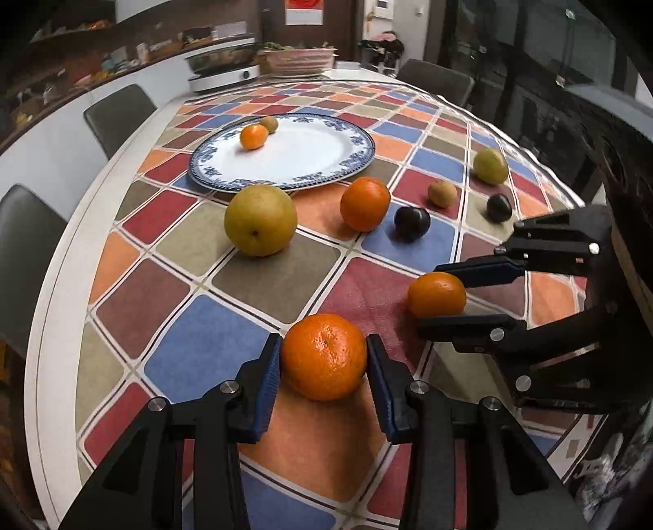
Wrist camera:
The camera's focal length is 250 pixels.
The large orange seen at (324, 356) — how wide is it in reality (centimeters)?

Best guess: 4 centimeters.

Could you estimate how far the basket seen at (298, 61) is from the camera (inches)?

22 inches, roughly.

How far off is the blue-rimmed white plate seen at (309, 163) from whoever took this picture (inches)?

10 inches.

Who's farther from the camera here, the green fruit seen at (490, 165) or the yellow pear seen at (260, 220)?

The green fruit is further.

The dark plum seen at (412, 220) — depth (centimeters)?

Close to 17 centimeters.

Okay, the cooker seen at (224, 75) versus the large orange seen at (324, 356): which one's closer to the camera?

Looks like the large orange.

